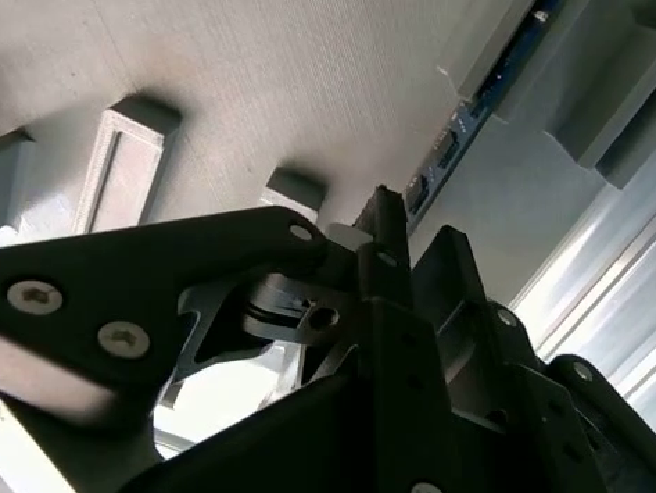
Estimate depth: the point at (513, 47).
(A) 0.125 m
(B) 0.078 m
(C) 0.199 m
A
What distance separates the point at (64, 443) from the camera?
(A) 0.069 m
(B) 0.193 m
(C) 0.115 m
A
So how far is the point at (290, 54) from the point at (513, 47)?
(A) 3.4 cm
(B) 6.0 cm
B
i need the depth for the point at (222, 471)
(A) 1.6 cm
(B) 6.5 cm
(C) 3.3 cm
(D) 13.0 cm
B
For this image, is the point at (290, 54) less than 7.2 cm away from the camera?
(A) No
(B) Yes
A
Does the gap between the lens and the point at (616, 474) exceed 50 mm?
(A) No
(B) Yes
B
